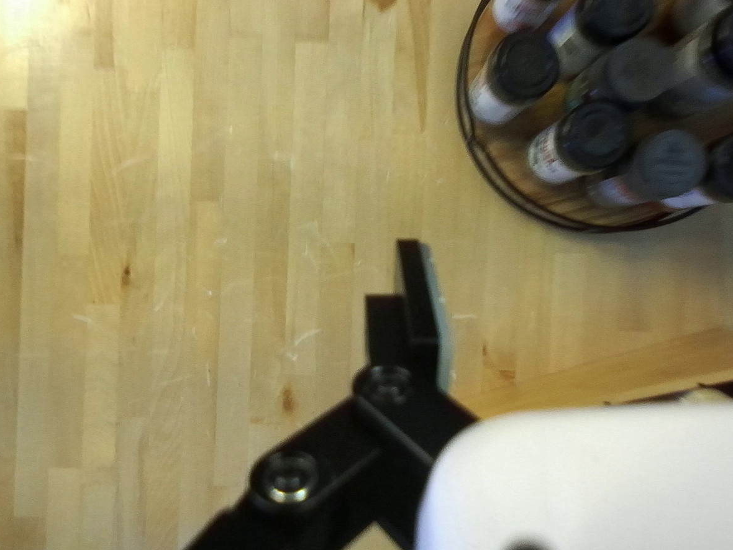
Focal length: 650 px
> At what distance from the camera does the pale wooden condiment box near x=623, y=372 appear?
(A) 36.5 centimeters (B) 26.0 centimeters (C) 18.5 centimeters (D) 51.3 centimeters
D
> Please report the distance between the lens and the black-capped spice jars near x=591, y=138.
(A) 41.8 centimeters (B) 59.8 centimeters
A
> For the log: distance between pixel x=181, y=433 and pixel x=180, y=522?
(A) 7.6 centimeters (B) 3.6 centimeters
A
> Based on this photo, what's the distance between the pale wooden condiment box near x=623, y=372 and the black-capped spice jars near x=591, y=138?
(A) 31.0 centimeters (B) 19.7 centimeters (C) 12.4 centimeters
B
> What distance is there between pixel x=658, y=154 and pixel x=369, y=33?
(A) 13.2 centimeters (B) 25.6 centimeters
B
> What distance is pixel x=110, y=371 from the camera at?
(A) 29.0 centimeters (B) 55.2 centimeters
B
